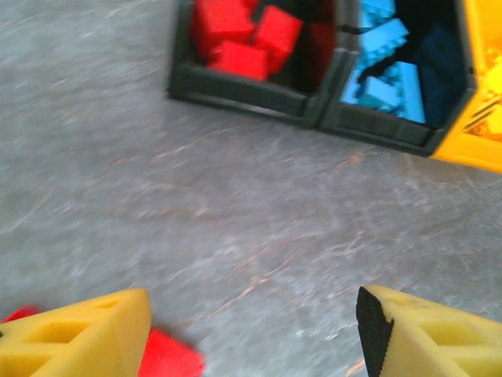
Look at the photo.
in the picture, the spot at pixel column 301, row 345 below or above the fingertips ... Below.
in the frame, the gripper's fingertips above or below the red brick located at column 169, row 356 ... Above.
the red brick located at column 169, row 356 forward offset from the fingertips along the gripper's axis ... 5.8 cm.
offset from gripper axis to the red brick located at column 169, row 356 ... Left 5.1 cm, down 10.7 cm.
